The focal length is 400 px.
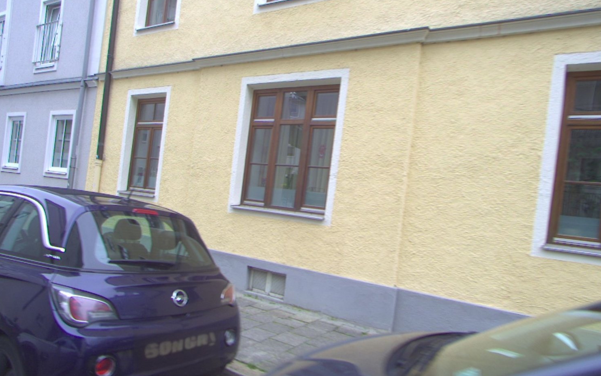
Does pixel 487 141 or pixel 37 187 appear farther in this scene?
pixel 37 187

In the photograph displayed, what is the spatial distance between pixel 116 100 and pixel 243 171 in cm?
399

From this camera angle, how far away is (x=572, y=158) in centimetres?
454

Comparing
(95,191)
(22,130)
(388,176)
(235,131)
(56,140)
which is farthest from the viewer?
(22,130)

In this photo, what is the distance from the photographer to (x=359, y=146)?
569 centimetres

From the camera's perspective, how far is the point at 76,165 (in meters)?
9.54

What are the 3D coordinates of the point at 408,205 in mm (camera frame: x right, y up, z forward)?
(1423, -226, 5256)

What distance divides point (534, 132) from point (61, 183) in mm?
9953

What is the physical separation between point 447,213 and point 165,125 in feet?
18.4

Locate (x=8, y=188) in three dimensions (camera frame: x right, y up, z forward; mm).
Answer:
(-8080, -18, 11280)

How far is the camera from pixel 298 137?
7053 mm

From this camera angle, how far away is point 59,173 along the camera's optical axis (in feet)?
32.9

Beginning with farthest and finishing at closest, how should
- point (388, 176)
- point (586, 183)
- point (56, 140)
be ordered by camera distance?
1. point (56, 140)
2. point (388, 176)
3. point (586, 183)

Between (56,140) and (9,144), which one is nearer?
(56,140)

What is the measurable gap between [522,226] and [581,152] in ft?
3.77

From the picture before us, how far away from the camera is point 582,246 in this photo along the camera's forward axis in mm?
4326

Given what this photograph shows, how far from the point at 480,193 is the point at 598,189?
1.37 m

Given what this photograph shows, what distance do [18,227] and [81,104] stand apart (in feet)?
25.2

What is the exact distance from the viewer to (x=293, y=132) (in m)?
7.09

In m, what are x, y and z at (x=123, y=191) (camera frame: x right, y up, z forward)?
(-3.78, -0.08, 8.66)

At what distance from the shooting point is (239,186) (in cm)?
685

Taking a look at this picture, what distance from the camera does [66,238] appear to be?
2564 millimetres

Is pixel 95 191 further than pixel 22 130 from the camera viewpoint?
No
